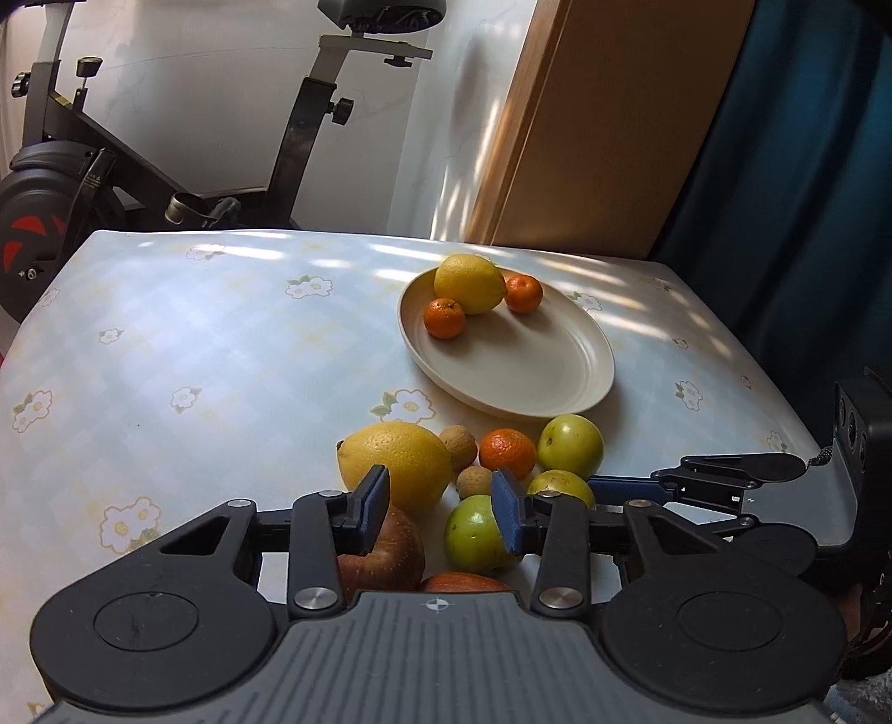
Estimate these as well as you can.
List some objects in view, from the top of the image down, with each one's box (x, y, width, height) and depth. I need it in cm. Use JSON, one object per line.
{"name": "yellow lemon", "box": [434, 254, 72, 61], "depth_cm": 34.9}
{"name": "beige plate", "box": [397, 270, 217, 150], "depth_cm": 36.9}
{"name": "green apple", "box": [537, 414, 67, 66], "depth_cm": 25.9}
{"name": "yellow lemon", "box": [337, 421, 116, 95], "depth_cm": 21.1}
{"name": "orange tangerine", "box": [479, 428, 57, 52], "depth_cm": 25.8}
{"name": "green apple", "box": [527, 470, 69, 38], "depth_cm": 23.4}
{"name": "green apple", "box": [444, 495, 71, 79], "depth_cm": 20.2}
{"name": "red apple", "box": [338, 506, 87, 95], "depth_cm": 17.0}
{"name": "red apple", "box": [419, 572, 93, 22], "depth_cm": 17.6}

